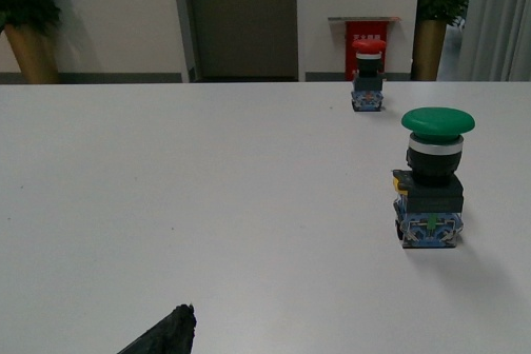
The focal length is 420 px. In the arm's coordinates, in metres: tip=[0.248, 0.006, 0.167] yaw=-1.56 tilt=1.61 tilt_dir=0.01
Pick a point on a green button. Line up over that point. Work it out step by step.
Green button: pixel (436, 124)
Spot straight below the gripper: below the picture
Gap right in the picture ≈ 0.046 m
Gap up in the picture ≈ 0.134 m
Picture right, in the arm's axes = (cos(yaw), sin(yaw)) = (cos(-1.56), sin(-1.56)) = (0.011, -1.000)
Picture up, in the arm's axes = (-sin(yaw), cos(yaw)) = (1.000, 0.011)
Move = gap right · picture right + gap up · picture up = 0.046 · (0.011, -1.000) + 0.134 · (1.000, 0.011) = (0.135, -0.045) m
Goal = tip + move = (0.248, 0.006) + (0.135, -0.045) = (0.383, -0.039) m
Distance to move = √(0.135² + (-0.045)²) = 0.142 m
Lined up before moving (within 0.02 m)? 0.142 ≥ 0.02, so no
